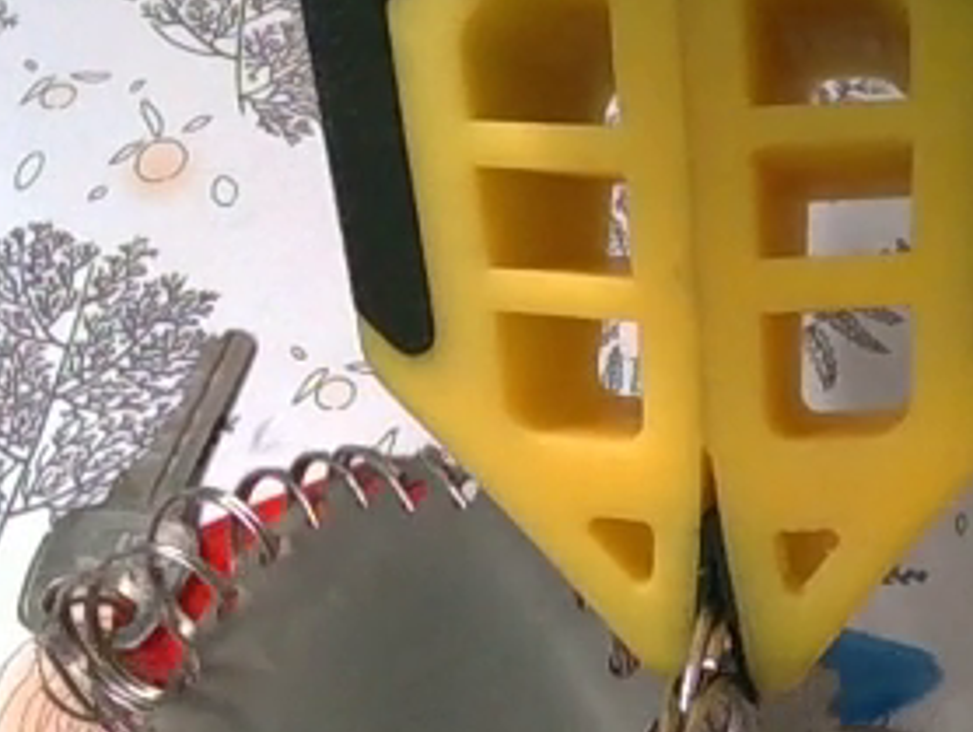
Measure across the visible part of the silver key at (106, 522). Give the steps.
Actual size ≈ 5.1 cm
Opposite edges: (23, 617), (258, 349)
Size in the image = √((258 - 23)² + (617 - 349)²) = 356 px
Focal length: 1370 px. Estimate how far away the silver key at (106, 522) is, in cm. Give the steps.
Distance from the camera = focal length · actual size / size in the image = 1370 · 5.1 / 356 = 19.6 cm
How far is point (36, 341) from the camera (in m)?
0.22
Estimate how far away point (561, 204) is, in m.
0.10
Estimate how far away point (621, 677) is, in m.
0.18
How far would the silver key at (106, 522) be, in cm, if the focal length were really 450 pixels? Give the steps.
Distance from the camera = focal length · actual size / size in the image = 450 · 5.1 / 356 = 6.4 cm
